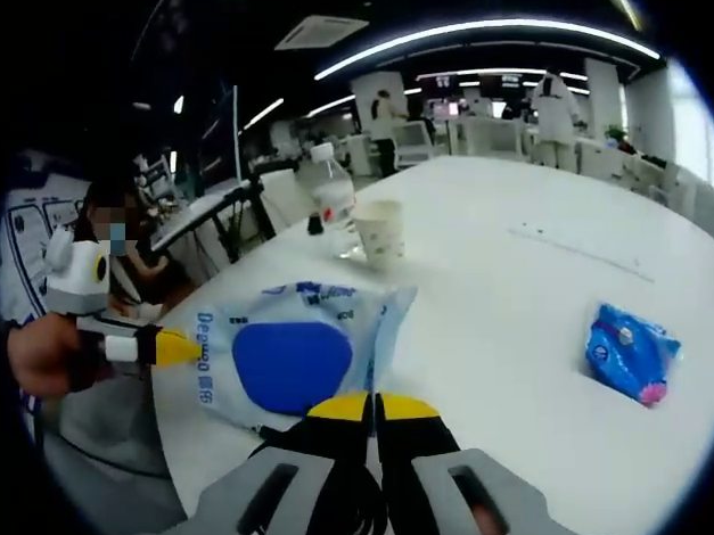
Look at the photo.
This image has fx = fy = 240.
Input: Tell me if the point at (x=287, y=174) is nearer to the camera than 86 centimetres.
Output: nope
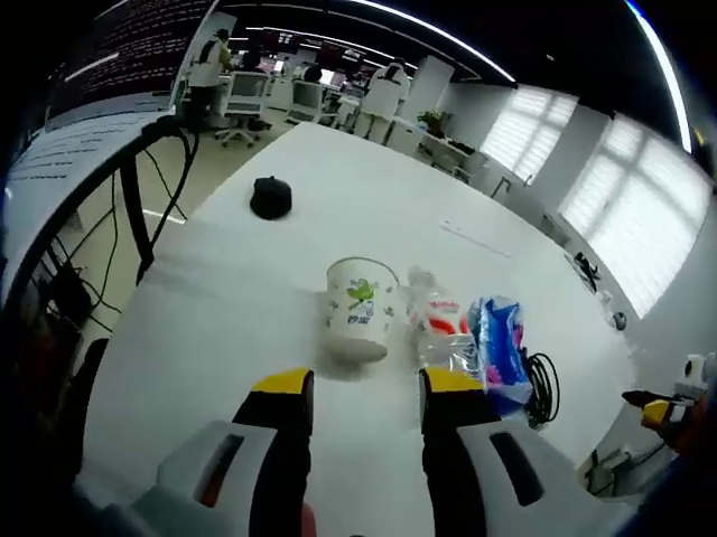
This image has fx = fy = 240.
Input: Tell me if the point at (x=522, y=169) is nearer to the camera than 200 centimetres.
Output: nope
